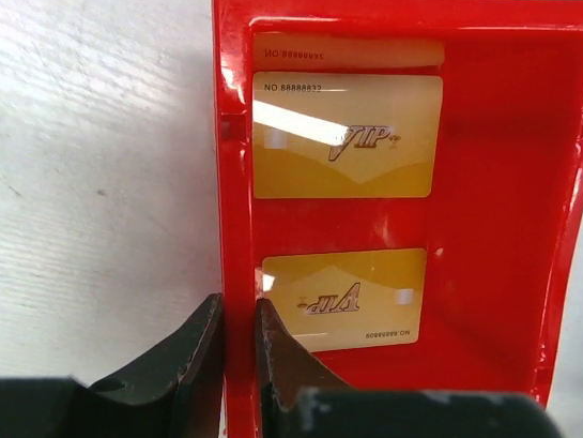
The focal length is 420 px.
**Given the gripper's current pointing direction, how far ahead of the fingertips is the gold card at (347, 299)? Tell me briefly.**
3.3 centimetres in the pointing direction.

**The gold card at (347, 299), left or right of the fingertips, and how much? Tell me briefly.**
Roughly 5.0 centimetres right for the gold card at (347, 299).

